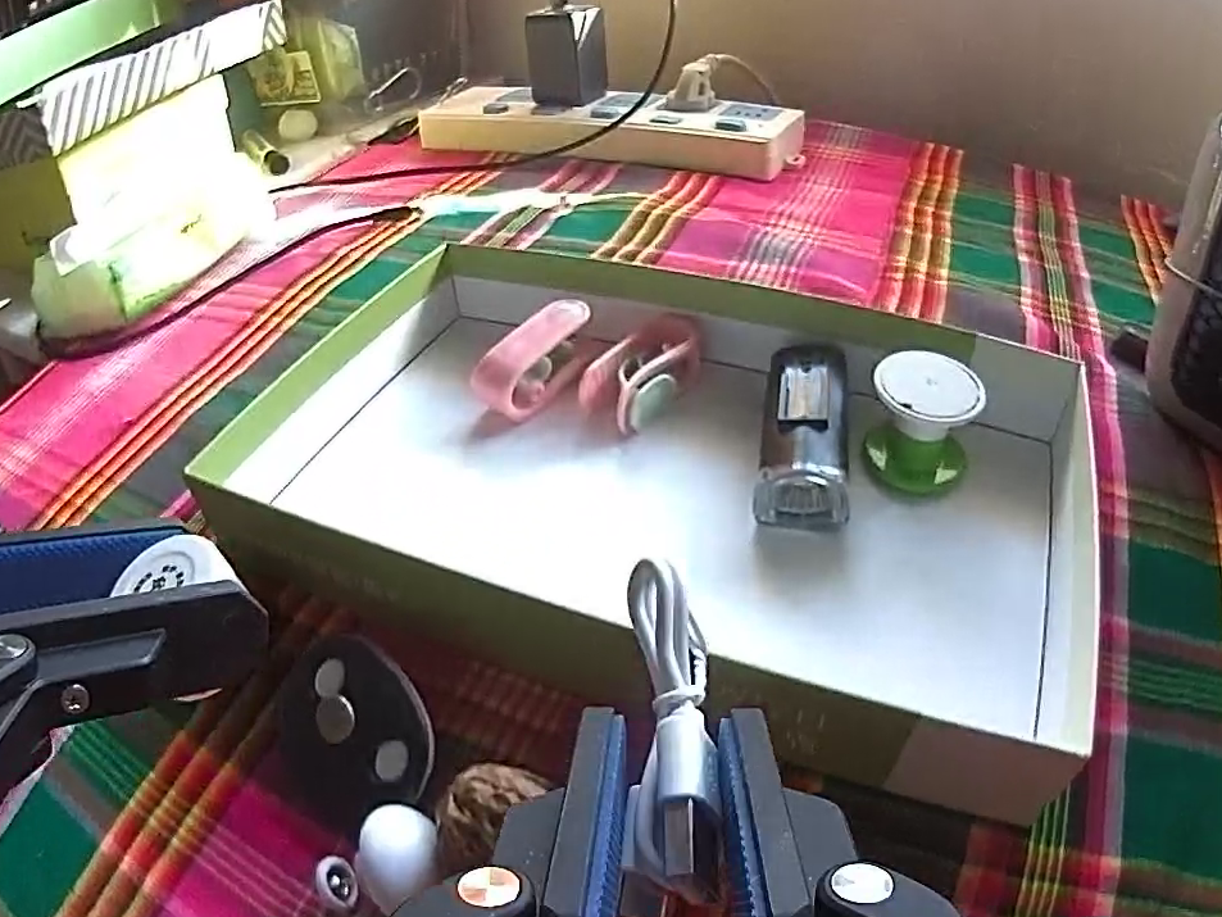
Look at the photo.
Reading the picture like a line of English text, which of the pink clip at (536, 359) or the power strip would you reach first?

the pink clip

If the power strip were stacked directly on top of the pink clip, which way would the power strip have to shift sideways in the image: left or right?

left

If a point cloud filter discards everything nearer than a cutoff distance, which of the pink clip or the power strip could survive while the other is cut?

the power strip

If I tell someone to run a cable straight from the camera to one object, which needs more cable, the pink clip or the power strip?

the power strip

